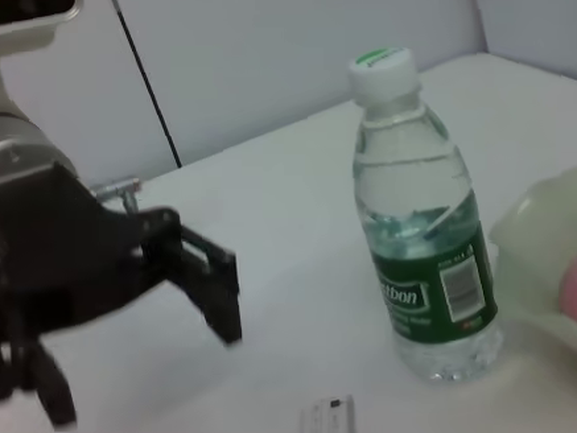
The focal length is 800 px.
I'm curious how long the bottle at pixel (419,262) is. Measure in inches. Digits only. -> 7.1
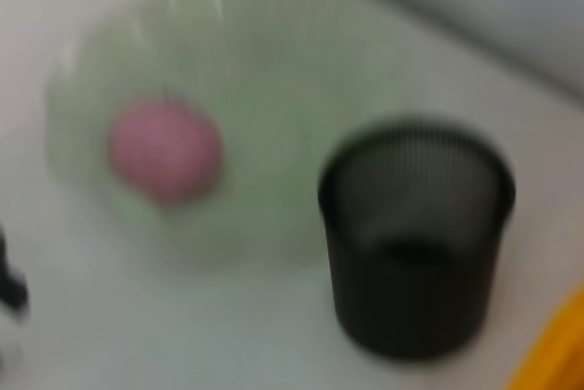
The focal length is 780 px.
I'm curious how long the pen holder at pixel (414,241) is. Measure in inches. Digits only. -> 4.6
